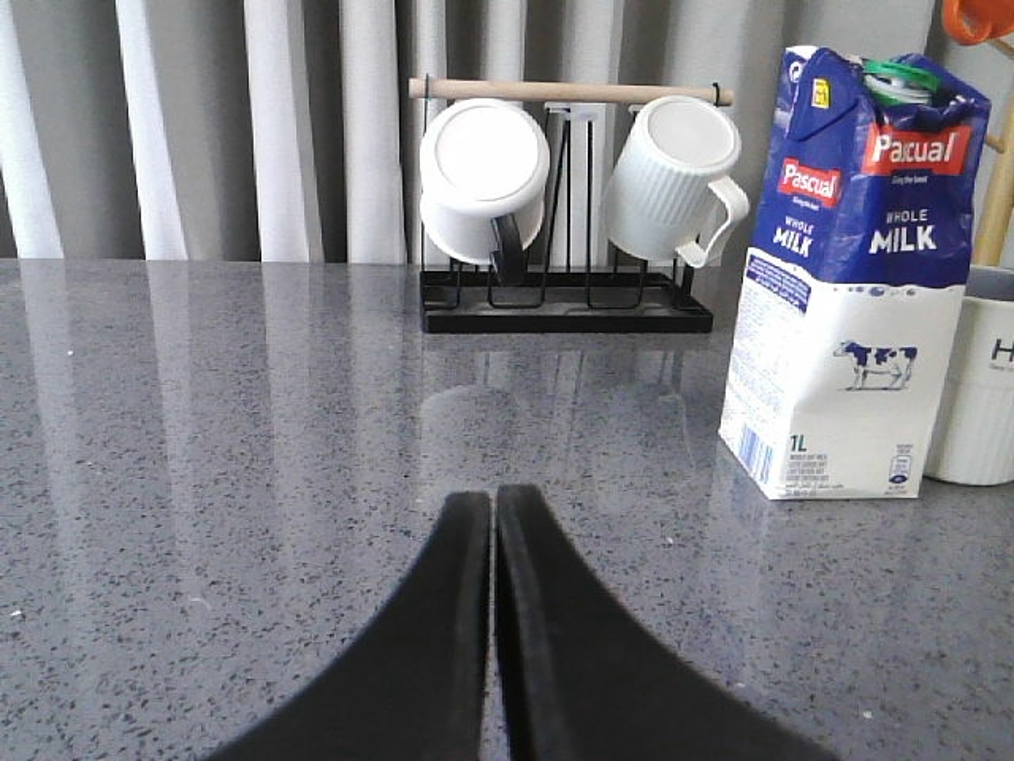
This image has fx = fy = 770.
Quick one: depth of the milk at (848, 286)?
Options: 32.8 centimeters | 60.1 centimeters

32.8 centimeters

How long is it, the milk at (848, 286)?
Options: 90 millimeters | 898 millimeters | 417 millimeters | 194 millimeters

194 millimeters

